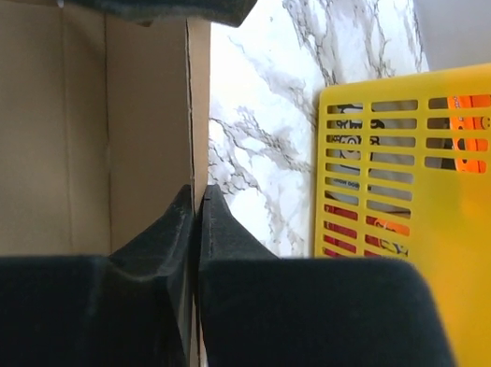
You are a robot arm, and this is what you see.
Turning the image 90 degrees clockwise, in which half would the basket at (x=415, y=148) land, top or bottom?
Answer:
bottom
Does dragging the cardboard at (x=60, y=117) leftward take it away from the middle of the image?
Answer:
yes
